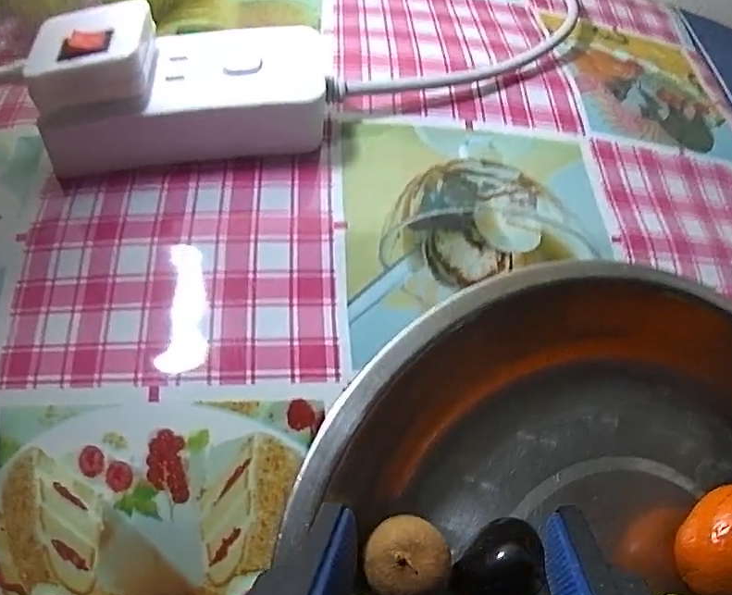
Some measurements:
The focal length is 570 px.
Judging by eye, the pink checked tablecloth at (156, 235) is 19.6 cm from the camera.
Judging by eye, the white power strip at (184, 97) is 19.3 cm from the camera.
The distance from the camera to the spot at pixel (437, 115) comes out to 24.3 cm.
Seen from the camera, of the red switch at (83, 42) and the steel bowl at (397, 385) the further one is the red switch.
